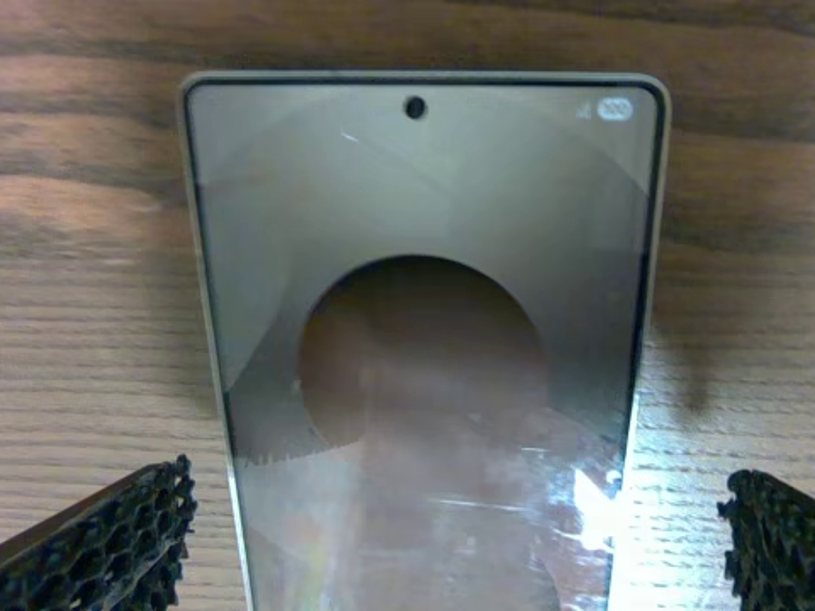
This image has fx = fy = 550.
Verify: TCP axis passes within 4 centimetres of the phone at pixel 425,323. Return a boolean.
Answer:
True
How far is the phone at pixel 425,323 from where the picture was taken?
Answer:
Around 9.6 centimetres
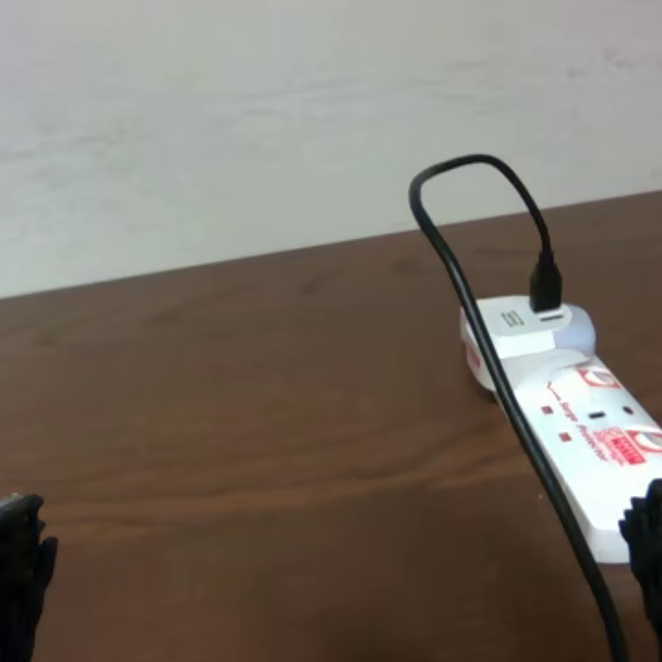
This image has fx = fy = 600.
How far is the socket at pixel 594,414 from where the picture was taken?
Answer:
Around 31.5 centimetres
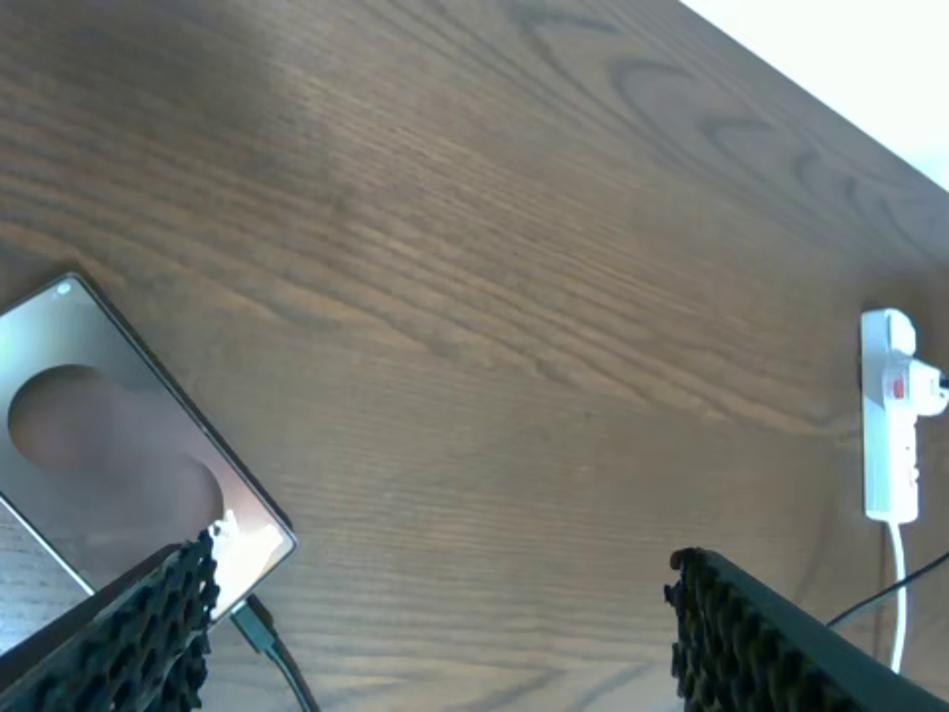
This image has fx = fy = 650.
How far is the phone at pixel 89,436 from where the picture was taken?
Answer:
Around 27.5 centimetres
